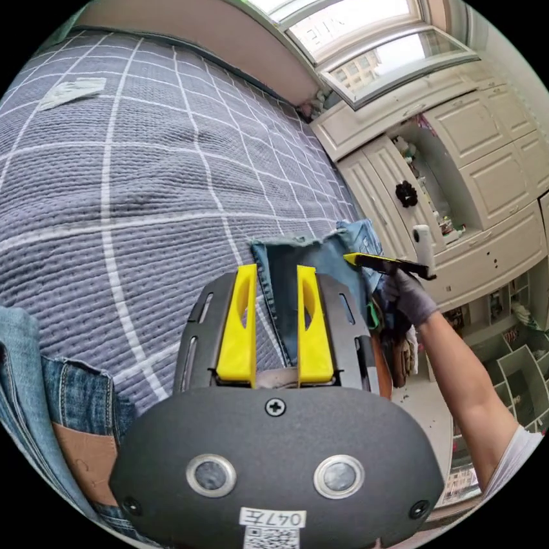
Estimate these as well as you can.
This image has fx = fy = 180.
I want to know how far the point at x=354, y=186 is from the camera. 197.8 cm.
Can you tell how far the point at x=422, y=198 is from the camera? 155.3 cm.
How far from the point at x=422, y=198 is the point at x=124, y=316? 253.8 cm.
How much distance lies between the point at x=181, y=164 and the point at x=191, y=269, point to point? 30.8 cm.
